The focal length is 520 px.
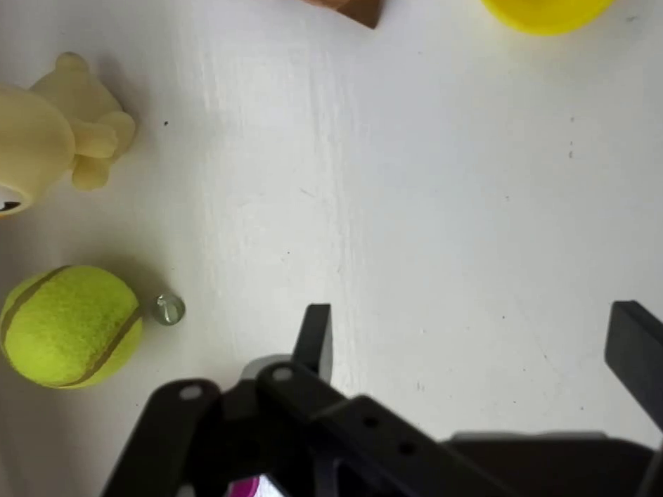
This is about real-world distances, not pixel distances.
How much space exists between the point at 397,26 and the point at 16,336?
8.89 inches

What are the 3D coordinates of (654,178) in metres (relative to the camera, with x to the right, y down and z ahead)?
(0.144, -0.032, 0.220)

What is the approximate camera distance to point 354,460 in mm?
85

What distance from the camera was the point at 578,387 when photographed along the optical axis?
25.7cm

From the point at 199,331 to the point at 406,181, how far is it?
148 mm

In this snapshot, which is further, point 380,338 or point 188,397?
point 380,338

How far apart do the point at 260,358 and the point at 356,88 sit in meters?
0.15

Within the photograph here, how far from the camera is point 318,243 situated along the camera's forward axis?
0.27 meters

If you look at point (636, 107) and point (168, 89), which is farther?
point (168, 89)

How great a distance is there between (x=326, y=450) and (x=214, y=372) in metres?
0.23

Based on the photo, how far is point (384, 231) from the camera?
10.19 inches

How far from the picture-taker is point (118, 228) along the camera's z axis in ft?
0.97

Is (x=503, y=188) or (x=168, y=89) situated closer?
(x=503, y=188)

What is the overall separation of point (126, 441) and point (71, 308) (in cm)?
12.8

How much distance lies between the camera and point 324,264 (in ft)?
0.89

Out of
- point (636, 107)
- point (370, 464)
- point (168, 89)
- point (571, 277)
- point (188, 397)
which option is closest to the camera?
point (370, 464)

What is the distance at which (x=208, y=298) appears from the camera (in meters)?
0.29

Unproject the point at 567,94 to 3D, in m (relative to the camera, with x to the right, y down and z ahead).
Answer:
(0.104, -0.068, 0.220)

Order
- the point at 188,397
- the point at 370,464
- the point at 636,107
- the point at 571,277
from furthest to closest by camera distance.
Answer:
the point at 571,277 > the point at 636,107 > the point at 188,397 > the point at 370,464

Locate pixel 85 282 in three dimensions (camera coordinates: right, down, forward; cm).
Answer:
(-12.0, 1.7, 26.5)

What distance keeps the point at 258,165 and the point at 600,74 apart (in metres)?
0.16

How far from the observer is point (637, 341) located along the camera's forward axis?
0.14m

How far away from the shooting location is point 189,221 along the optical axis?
28.3cm
